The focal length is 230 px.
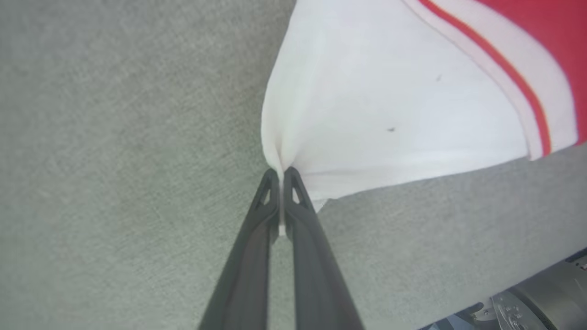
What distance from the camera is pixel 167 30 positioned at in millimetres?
106

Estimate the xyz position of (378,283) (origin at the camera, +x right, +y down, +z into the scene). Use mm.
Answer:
(56, 81, 142)

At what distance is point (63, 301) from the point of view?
148mm

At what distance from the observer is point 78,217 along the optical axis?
13.0cm

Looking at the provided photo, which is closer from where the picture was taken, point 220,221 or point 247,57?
point 247,57

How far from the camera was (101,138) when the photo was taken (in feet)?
0.388

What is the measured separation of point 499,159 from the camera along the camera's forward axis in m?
0.119

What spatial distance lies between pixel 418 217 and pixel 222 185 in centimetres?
11.2

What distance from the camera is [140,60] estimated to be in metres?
0.109

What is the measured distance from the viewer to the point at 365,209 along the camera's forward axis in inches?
4.93

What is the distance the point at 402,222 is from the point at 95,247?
0.614 feet

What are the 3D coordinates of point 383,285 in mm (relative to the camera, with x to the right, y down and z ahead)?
(59, 83, 143)

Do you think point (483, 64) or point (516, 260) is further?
point (516, 260)

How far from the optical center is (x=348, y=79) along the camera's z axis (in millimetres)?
109

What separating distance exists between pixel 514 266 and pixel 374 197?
0.121 m

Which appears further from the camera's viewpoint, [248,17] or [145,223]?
[145,223]

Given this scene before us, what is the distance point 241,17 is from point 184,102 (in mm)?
49

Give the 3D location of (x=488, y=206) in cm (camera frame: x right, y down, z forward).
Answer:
(11.6, 2.8, 12.7)

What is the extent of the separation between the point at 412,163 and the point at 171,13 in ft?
0.467

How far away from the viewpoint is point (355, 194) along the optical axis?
0.123 m

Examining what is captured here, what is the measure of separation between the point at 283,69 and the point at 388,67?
0.168ft
